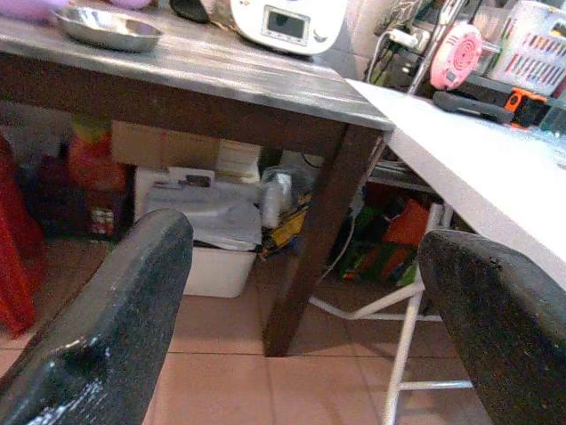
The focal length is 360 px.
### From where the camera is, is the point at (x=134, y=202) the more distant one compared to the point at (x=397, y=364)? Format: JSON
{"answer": true}

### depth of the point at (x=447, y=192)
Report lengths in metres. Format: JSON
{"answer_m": 0.495}

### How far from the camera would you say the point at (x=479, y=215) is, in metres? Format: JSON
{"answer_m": 0.438}

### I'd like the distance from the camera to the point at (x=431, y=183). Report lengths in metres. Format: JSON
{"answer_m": 0.526}

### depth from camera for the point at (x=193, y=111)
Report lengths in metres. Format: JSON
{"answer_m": 0.543}

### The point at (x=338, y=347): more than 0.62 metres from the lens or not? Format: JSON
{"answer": true}

